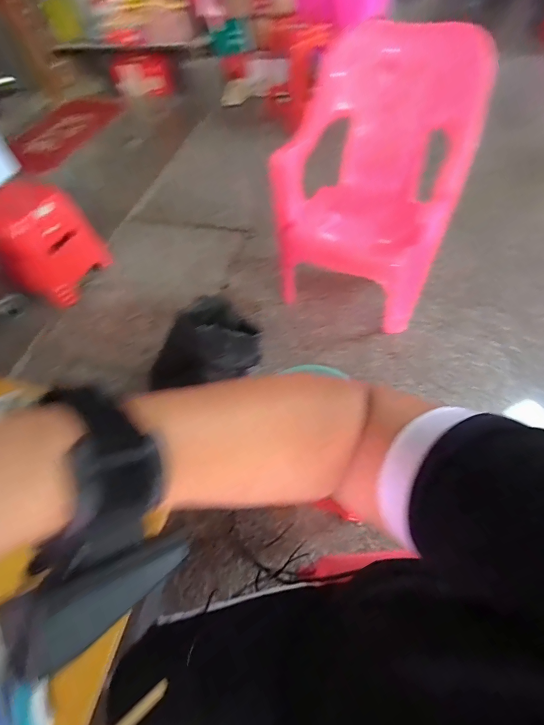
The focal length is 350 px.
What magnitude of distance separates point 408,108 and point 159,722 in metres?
1.350

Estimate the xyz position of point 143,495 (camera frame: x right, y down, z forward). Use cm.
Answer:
(-5.1, 5.3, 13.8)

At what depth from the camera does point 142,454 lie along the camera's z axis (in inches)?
5.44

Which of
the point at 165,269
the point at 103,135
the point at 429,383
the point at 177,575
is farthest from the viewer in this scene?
the point at 103,135

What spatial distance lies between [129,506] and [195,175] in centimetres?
185.1

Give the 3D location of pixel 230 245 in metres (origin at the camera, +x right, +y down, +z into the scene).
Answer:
(-0.169, -0.470, 1.411)

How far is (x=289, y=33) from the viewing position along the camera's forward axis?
1739mm

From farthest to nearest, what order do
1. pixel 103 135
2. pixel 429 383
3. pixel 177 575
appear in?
pixel 103 135
pixel 429 383
pixel 177 575

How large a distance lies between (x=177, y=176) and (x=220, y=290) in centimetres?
75.3

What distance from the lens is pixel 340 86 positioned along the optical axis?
1.032 metres

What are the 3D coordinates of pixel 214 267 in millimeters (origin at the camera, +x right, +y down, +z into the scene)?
(-230, -380, 1401)

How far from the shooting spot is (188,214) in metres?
1.791

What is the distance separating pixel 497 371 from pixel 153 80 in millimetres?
2391

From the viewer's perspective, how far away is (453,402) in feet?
3.360

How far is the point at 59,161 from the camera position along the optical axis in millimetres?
1865

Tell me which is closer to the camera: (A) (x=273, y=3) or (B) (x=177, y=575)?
(B) (x=177, y=575)

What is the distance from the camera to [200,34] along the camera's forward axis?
1.907 meters

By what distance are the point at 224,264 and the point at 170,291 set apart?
0.240 m

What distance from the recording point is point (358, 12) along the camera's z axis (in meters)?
1.438

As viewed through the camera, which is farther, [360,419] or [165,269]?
[165,269]

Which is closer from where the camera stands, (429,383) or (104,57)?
(429,383)

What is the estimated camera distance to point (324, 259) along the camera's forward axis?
1014 millimetres

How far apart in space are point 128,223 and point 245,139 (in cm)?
71.1
